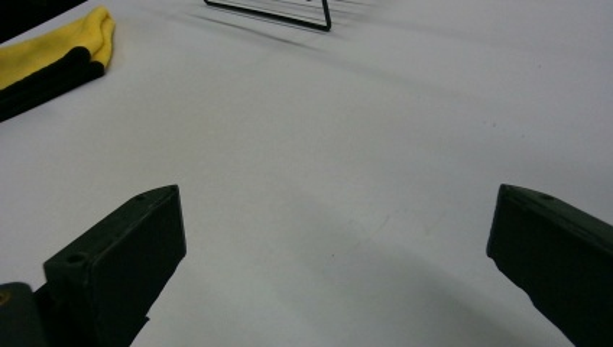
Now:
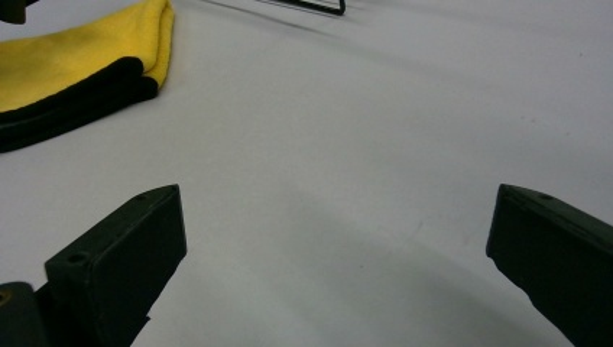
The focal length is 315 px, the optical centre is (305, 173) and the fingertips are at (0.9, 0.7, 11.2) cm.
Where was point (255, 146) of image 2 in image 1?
[243, 150]
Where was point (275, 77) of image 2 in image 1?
[265, 88]
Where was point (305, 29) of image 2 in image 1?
[295, 44]
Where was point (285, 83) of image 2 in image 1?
[274, 93]
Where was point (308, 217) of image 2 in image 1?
[291, 214]
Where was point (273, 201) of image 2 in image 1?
[259, 200]
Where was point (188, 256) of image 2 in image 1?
[187, 256]
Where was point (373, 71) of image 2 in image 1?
[355, 82]
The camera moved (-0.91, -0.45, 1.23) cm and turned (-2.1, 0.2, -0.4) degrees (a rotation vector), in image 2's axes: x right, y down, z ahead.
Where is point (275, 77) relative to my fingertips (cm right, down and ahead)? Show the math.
Match in image 1: (265, 88)
Lens distortion: small
Corrected for the turn = (265, 88) rotated by (2.1, -0.2, 0.4) degrees = (264, 75)
Shift in x = 264 − 275 = -11 px
Pixels from centre = 264 − 305 = -41 px
Depth = (focal length × move right − pixels from centre × move ahead) ÷ shift = (315 × (-0.91) − (-41) × 1.23) ÷ (-11) = (-286.65 − (-50.43)) ÷ (-11) = -236.22 ÷ (-11) = 21.5 cm
Right of the camera = (x − centre x) × depth ÷ focal length = (275 − 305) × 21.5 ÷ 315 = -2.0 cm
Down from the camera = (y − centre y) × depth ÷ focal length = (77 − 173) × 21.5 ÷ 315 = -6.6 cm
From the fingertips = (right, down, depth) − fingertips = (-2.0, -6.6, 21.5) − (0.9, 0.7, 11.2) = (-2.9, -7.3, 10.3) cm
Between the fingers? no
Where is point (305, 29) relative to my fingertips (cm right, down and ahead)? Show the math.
Match in image 1: (295, 44)
Lens distortion: small, but there's too little parallax to triangulate reliably
Estimated depth ≈ 25.0 cm
Right of the camera = (x − centre x) × depth ÷ focal length = (305 − 305) × 25.0 ÷ 315 = 0.0 cm
Down from the camera = (y − centre y) × depth ÷ focal length = (29 − 173) × 25.0 ÷ 315 = -11.4 cm
From the fingertips = (right, down, depth) − fingertips = (0.0, -11.4, 25.0) − (0.9, 0.7, 11.2) = (-0.9, -12.1, 13.8) cm
Between the fingers? no
